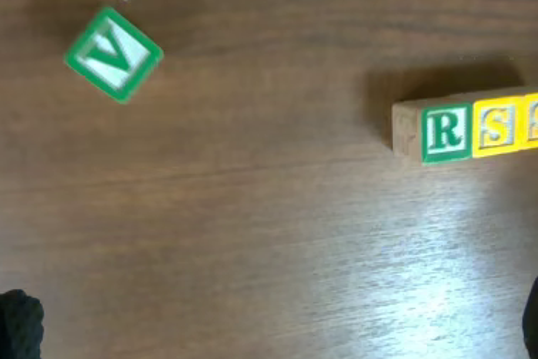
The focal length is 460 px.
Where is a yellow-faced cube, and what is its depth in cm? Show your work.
Pixel: (500, 111)
Endpoints: (498, 99), (498, 153)
Size in pixels = 153 − 99 = 54 px
Real size ≈ 2.9 cm
Distance from the camera = focal length × real size ÷ size in pixels = 460 × 2.9 ÷ 54 = 24.7 cm
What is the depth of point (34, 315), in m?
0.09
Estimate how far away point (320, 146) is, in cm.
26.0
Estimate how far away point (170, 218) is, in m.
0.25
